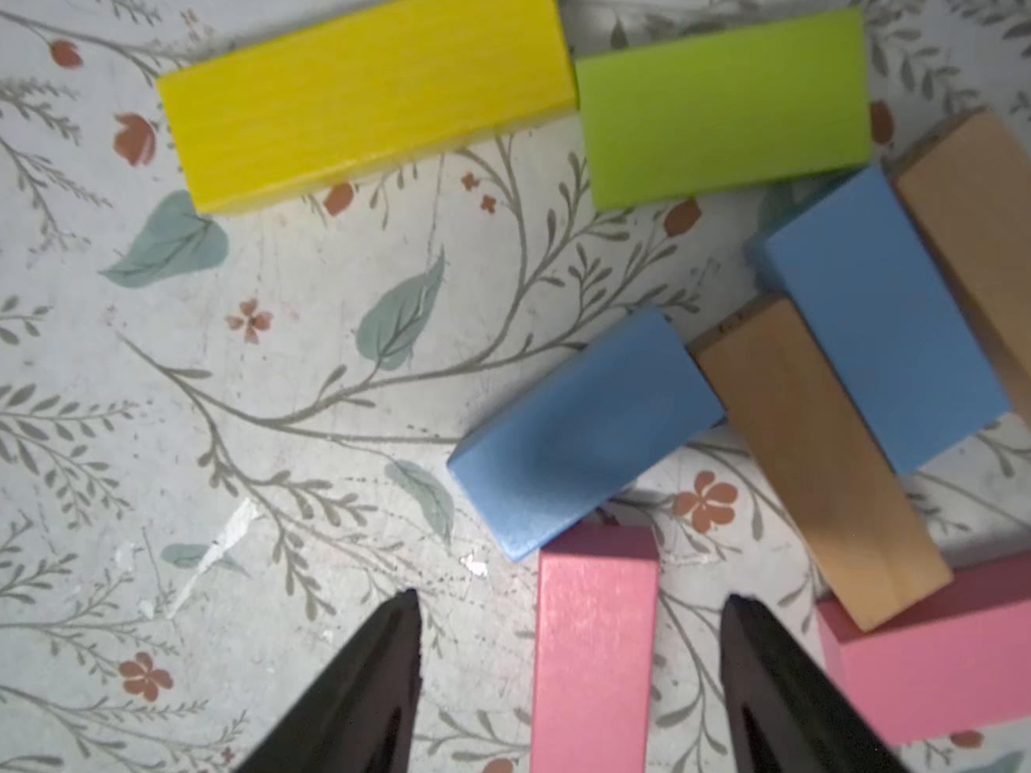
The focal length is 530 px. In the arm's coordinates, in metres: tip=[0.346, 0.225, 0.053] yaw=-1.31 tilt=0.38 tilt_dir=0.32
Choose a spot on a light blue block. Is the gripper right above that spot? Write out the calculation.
Light blue block: at (628, 399)
Going straight down, the gripper lands at: (583, 544)
Offset right in the picture ≈ 0.010 m
Offset up in the picture ≈ 0.033 m
Picture right, in the arm's axes = (cos(yaw), sin(yaw)) = (cos(-1.31), sin(-1.31)) = (0.258, -0.966)
Picture up, in the arm's axes = (-sin(yaw), cos(yaw)) = (0.966, 0.258)
Move = offset right * picture right + offset up * picture up = 0.010 * (0.258, -0.966) + 0.033 * (0.966, 0.258) = (0.034, -0.001) m
Goal = tip + move = (0.346, 0.225) + (0.034, -0.001) = (0.380, 0.224) m
Length of the move = sqrt(0.034^2 + (-0.001)^2) = 0.034 m
Lined up (within 0.02 m)? 0.034 >= 0.02, so no
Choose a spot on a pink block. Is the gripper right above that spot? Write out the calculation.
Pink block: at (994, 651)
Going straight down, the gripper lands at: (583, 544)
Offset right in the picture ≈ 0.098 m
Offset up in the picture ≈ -0.024 m
Picture right, in the arm's axes = (cos(yaw), sin(yaw)) = (cos(-1.31), sin(-1.31)) = (0.258, -0.966)
Picture up, in the arm's axes = (-sin(yaw), cos(yaw)) = (0.966, 0.258)
Move = offset right * picture right + offset up * picture up = 0.098 * (0.258, -0.966) + (-0.024) * (0.966, 0.258) = (0.002, -0.101) m
Goal = tip + move = (0.346, 0.225) + (0.002, -0.101) = (0.348, 0.124) m
Length of the move = sqrt(0.002^2 + (-0.101)^2) = 0.101 m
Lined up (within 0.02 m)? 0.101 >= 0.02, so no
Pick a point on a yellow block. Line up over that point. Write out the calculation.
Yellow block: at (445, 66)
Going straight down, the gripper lands at: (583, 544)
Offset right in the picture ≈ -0.030 m
Offset up in the picture ≈ 0.101 m
Picture right, in the arm's axes = (cos(yaw), sin(yaw)) = (cos(-1.31), sin(-1.31)) = (0.258, -0.966)
Picture up, in the arm's axes = (-sin(yaw), cos(yaw)) = (0.966, 0.258)
Move = offset right * picture right + offset up * picture up = -0.030 * (0.258, -0.966) + 0.101 * (0.966, 0.258) = (0.090, 0.055) m
Goal = tip + move = (0.346, 0.225) + (0.090, 0.055) = (0.436, 0.280) m
Length of the move = sqrt(0.090^2 + 0.055^2) = 0.105 m
Lined up before the move (within 0.02 m)? 0.105 >= 0.02, so no
